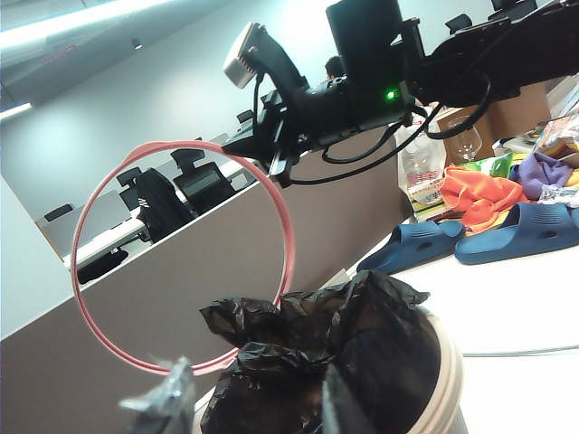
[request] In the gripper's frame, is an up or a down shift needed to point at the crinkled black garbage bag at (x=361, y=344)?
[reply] Down.
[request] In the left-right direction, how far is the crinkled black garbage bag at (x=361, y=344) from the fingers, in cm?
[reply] 5.6 centimeters to the right.
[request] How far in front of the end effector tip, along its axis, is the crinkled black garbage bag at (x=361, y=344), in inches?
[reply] 6.3 inches.
